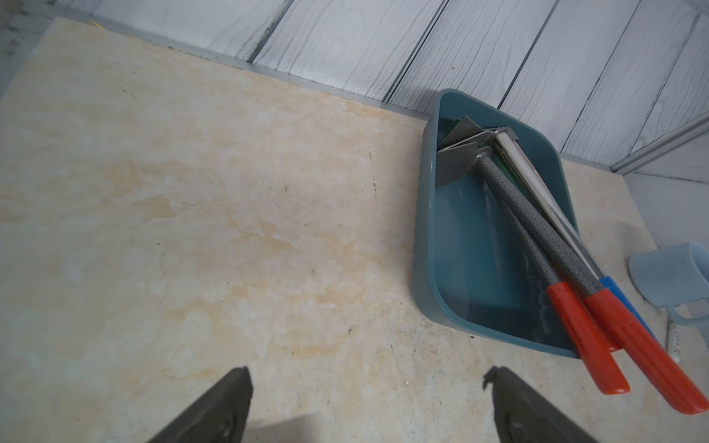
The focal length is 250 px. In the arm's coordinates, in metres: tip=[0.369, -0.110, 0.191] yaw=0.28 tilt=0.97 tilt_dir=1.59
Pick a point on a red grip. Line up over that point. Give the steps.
Red grip: pixel (587, 337)
Where the gripper would land: (299, 368)
Offset right in the picture ≈ 0.278 m
Offset up in the picture ≈ 0.027 m
Picture right, in the arm's axes = (cos(yaw), sin(yaw)) = (cos(0.28), sin(0.28)) = (0.961, 0.276)
Picture up, in the arm's axes = (-sin(yaw), cos(yaw)) = (-0.276, 0.961)
Move = offset right * picture right + offset up * picture up = 0.278 * (0.961, 0.276) + 0.027 * (-0.276, 0.961) = (0.260, 0.103) m
Target = tip + move = (0.369, -0.110) + (0.260, 0.103) = (0.629, -0.007) m
Distance to move = sqrt(0.260^2 + 0.103^2) = 0.280 m
Already lined up (within 0.02 m)? 0.280 >= 0.02, so no
